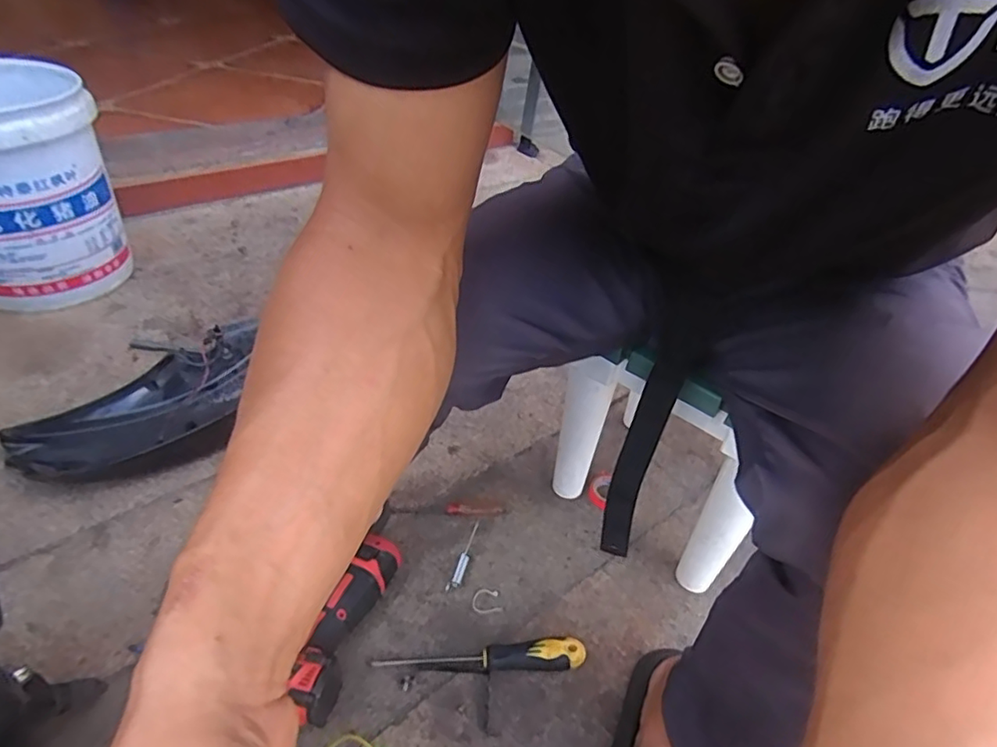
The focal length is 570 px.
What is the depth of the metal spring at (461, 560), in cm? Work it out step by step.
Opposite edges: (479, 522), (448, 592)
Physical size across the view: about 9.5 cm
Apparent size = sqrt((479 - 448)^2 + (592 - 522)^2) = 77 px
Distance from the camera = focal length * physical size / apparent size = 570 * 9.5 / 77 = 70.3 cm
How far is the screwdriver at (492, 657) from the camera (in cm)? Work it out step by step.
Opposite edges: (371, 661), (587, 654)
Physical size across the view: about 23.1 cm
Apparent size = sqrt((587 - 371)^2 + (661 - 654)^2) = 216 px
Distance from the camera = focal length * physical size / apparent size = 570 * 23.1 / 216 = 61.0 cm
